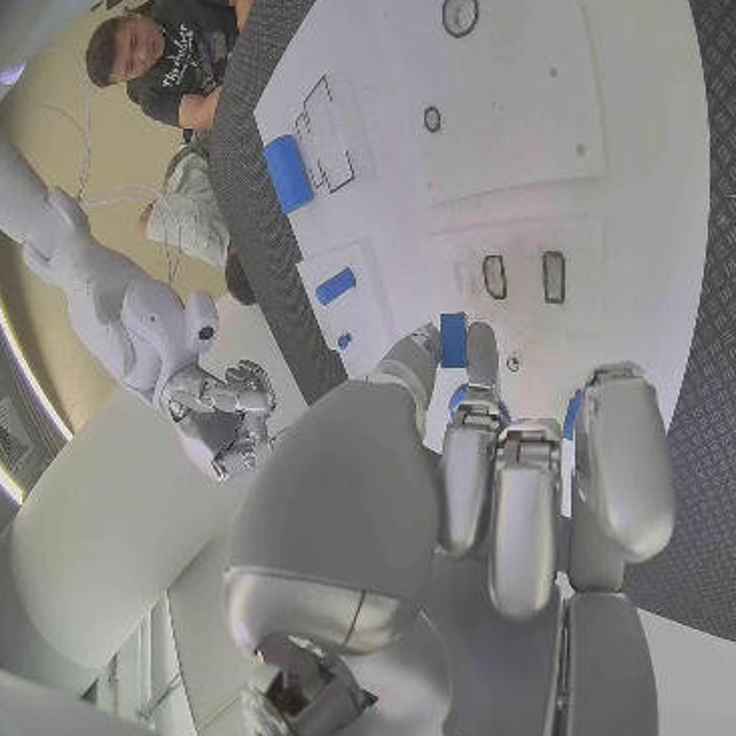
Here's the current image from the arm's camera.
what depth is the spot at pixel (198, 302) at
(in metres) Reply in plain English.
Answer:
The estimated depth of the spot at pixel (198, 302) from the camera is 0.269 metres.
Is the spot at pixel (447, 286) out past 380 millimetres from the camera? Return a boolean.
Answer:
False
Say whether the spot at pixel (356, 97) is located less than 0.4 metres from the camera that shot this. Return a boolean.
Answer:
True
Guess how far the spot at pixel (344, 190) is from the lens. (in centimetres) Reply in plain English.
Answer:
The z-distance from the camera to the spot at pixel (344, 190) is 23.0 centimetres.
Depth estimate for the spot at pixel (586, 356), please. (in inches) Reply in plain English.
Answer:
Along the camera's viewing axis, the spot at pixel (586, 356) is 4.8 inches out.
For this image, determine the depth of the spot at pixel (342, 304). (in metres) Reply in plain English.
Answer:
The estimated depth of the spot at pixel (342, 304) from the camera is 0.302 metres.
